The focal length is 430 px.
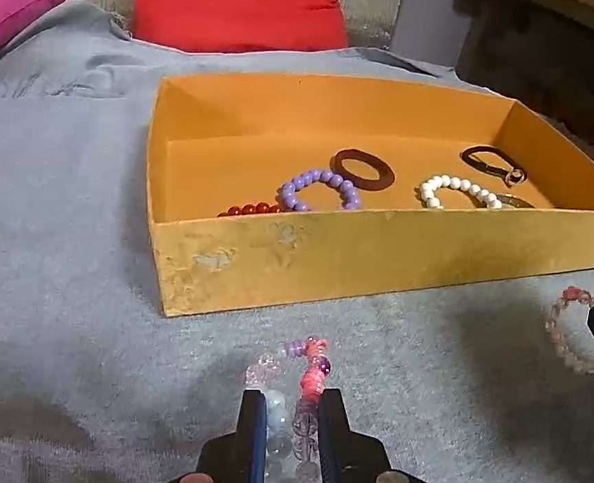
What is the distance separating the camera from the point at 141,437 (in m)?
0.166

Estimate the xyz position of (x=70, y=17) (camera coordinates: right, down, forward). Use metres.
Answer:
(-0.313, -0.328, 0.478)

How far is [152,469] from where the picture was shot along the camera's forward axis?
0.155 m

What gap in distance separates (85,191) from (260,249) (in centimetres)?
18.6

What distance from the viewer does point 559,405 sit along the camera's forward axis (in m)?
0.194

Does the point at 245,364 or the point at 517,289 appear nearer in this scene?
the point at 245,364

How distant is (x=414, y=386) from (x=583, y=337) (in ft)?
0.469

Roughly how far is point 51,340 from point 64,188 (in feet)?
0.496

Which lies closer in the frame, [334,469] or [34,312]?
[334,469]

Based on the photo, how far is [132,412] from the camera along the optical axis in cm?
17.4

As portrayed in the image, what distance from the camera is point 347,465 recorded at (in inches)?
3.06

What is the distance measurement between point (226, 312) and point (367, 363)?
0.262 ft

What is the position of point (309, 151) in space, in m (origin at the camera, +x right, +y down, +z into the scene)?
(0.011, -0.078, 0.361)

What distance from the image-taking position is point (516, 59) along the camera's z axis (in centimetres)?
92.4

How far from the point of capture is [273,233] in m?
0.193

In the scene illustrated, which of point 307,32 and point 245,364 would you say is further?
point 307,32

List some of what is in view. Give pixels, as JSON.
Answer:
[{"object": "red bead bracelet", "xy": [250, 210]}]

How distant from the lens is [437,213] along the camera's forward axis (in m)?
0.209
